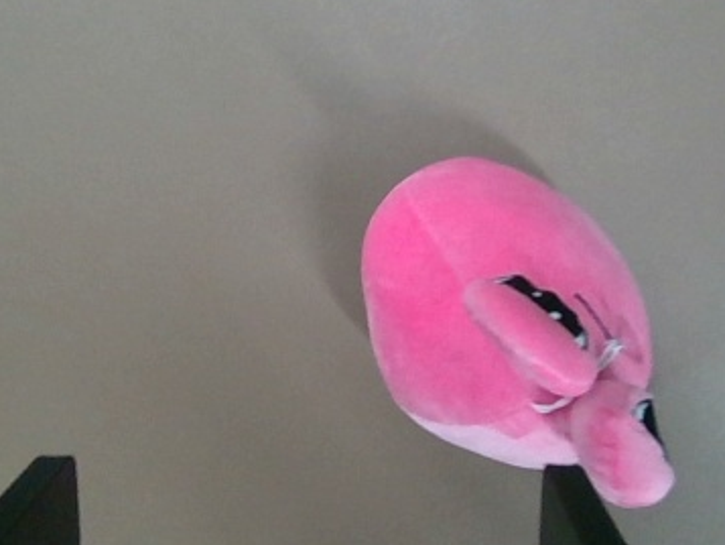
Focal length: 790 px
Q1. How far must the jaws travel forward to reach the level of the hot-pink toy (m)? No need to be exact.
A1. 0.16

Q2. What lateral correction lines the TCP up with the hot-pink toy (m)? No need to be exact. Count right as positive.
A2. 0.07

